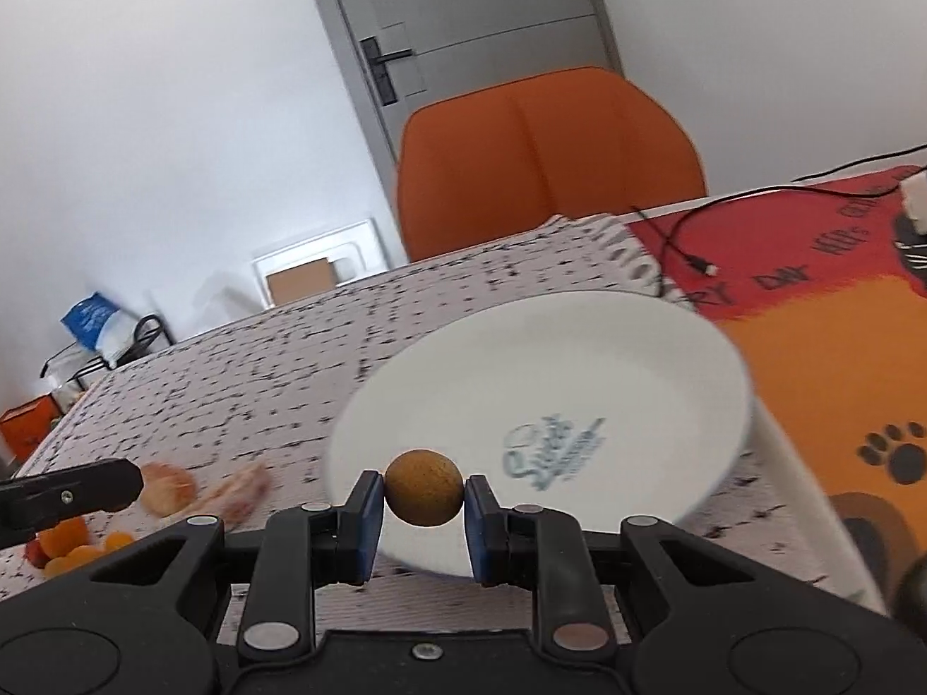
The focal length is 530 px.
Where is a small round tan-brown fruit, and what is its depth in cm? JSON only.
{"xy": [421, 480], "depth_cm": 12.7}
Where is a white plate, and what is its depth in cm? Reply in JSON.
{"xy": [625, 391], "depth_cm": 26.6}
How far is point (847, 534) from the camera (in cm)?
15.6
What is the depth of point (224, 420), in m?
0.387
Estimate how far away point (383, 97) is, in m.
1.529
